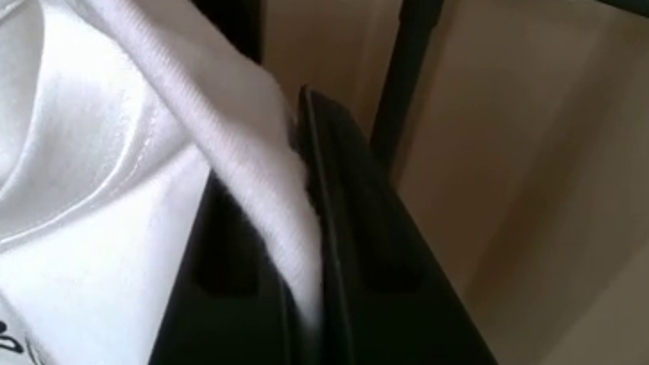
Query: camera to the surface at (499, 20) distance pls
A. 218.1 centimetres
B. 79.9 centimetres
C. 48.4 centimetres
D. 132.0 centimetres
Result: C.
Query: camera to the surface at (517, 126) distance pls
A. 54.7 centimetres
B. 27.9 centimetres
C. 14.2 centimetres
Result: A.
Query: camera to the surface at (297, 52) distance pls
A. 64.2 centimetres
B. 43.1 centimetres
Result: A.
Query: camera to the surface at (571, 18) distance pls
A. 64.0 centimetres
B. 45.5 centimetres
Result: B.
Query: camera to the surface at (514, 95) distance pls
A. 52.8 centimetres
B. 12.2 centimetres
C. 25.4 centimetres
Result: A.
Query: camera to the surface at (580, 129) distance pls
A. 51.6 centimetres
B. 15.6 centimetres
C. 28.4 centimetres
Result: A.
